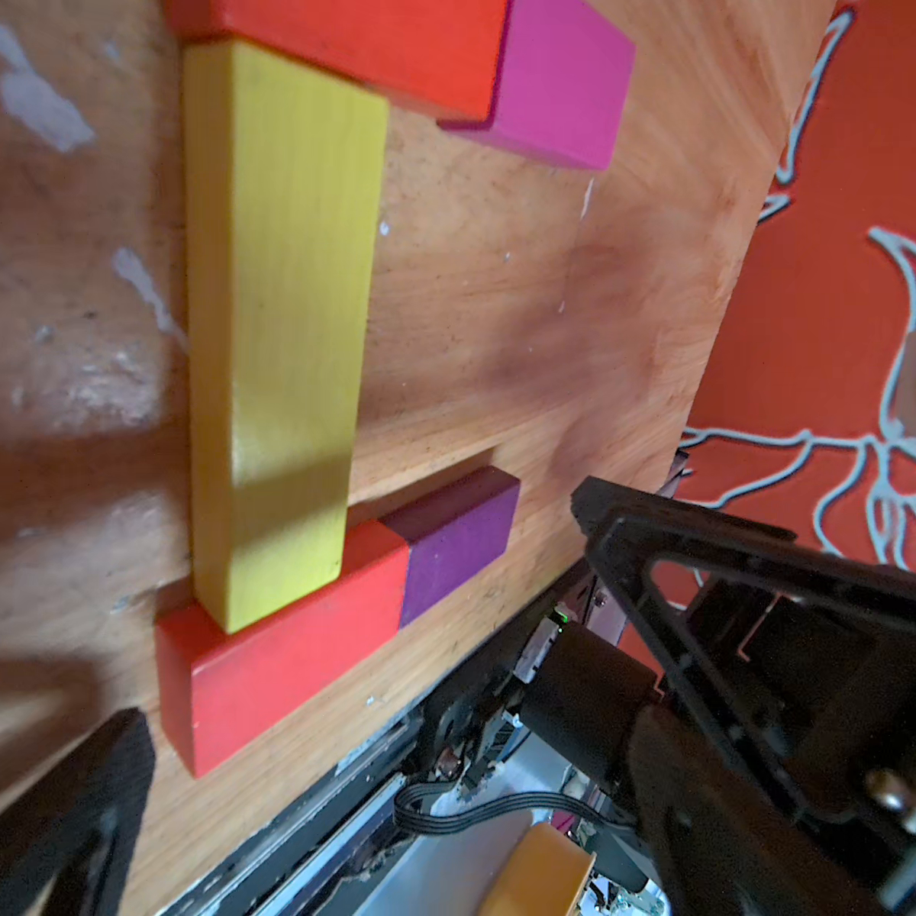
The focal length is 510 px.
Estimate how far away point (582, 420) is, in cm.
24.1
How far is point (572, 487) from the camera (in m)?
0.265
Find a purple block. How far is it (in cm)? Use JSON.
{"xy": [453, 526], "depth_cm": 14.8}
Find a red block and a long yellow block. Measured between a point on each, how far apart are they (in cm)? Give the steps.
Red block: at (235, 682), depth ~ 10.2 cm
Long yellow block: at (285, 131), depth ~ 7.1 cm
Offset across the image ~ 8.7 cm
Depth offset = 10.2 - 7.1 = 3.1 cm
Straight-line distance = sqrt(offset across the image**2 + depth offset**2) = sqrt(8.7**2 + 3.1**2) = 9.2 cm
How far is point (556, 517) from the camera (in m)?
0.264
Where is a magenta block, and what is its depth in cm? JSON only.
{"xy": [566, 62], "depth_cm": 11.1}
